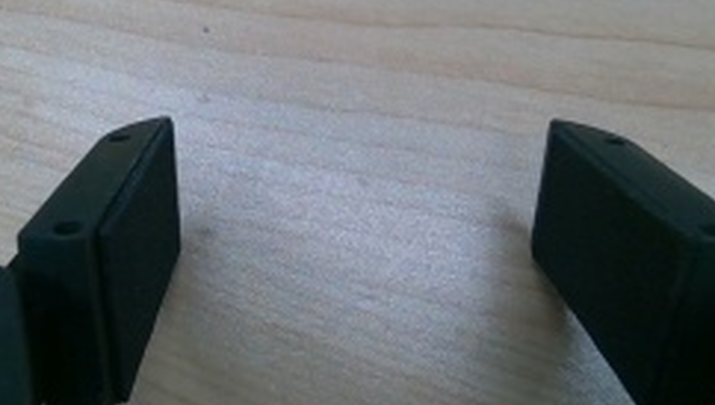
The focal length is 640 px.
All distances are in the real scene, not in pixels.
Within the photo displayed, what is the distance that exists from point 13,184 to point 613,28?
0.398 feet

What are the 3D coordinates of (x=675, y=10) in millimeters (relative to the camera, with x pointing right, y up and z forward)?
(67, 41, 138)

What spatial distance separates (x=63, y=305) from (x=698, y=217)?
2.70 inches

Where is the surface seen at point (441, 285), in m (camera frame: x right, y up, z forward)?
(0.014, -0.013, 0.109)

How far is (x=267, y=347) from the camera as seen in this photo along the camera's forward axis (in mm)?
102

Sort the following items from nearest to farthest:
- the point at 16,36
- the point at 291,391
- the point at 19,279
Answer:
1. the point at 19,279
2. the point at 291,391
3. the point at 16,36

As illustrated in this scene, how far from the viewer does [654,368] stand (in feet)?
0.247

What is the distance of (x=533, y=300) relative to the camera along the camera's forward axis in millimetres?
109

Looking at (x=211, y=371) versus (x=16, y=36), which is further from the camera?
(x=16, y=36)

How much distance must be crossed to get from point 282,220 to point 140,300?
0.037 m

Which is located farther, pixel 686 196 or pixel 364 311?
pixel 364 311

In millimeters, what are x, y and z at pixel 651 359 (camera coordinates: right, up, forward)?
(33, -17, 76)

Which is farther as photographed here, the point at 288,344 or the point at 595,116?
the point at 595,116

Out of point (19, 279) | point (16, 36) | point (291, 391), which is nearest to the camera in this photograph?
point (19, 279)

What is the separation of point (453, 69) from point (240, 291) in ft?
0.196

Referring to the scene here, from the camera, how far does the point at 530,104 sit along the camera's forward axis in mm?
125

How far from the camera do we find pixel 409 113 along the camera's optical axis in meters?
0.122

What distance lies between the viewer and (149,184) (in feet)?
0.265

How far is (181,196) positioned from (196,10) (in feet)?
0.137

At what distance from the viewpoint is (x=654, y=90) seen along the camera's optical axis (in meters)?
0.129

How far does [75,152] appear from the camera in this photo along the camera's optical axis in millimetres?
113

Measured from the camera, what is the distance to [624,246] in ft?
0.259
